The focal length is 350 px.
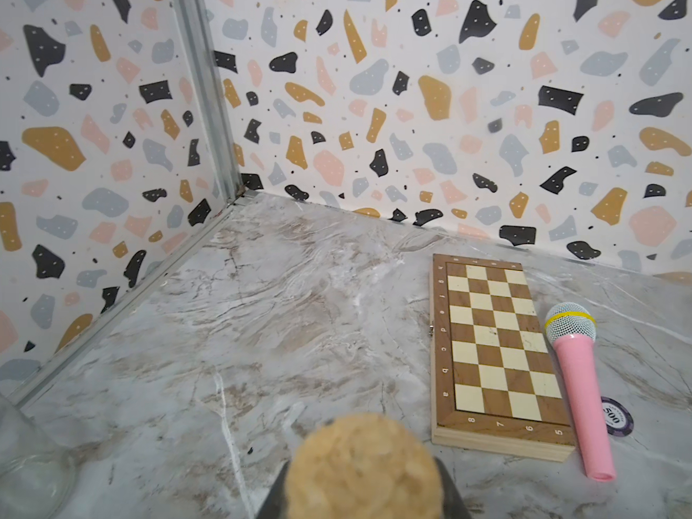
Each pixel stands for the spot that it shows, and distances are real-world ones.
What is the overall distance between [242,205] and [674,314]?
657mm

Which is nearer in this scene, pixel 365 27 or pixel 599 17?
pixel 599 17

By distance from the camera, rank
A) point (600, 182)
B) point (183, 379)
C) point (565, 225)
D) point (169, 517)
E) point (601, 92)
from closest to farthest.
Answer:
1. point (169, 517)
2. point (183, 379)
3. point (601, 92)
4. point (600, 182)
5. point (565, 225)

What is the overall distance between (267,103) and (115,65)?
0.668 feet

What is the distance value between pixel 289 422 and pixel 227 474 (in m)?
0.064

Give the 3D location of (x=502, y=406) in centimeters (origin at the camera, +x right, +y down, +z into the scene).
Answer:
(14.6, 12.9, 31.4)

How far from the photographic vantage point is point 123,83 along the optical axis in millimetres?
487

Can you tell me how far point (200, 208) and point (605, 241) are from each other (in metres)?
0.674

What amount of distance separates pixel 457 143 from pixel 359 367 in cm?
34.3

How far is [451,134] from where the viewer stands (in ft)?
1.706

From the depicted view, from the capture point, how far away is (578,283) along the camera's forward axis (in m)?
0.482

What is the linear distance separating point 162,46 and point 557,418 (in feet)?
2.142

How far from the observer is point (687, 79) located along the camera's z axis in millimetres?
395

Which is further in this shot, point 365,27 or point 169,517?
point 365,27

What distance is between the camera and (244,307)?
44.9 centimetres

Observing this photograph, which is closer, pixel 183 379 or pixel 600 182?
pixel 183 379

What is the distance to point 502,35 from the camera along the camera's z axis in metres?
0.437

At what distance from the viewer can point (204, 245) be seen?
54.2 cm

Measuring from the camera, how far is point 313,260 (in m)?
0.517

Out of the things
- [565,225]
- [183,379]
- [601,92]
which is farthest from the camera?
[565,225]

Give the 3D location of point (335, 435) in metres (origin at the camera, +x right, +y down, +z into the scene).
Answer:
(-0.003, 0.042, 0.089)

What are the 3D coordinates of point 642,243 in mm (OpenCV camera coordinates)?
(443, -22, 503)

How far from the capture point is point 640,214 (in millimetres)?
485
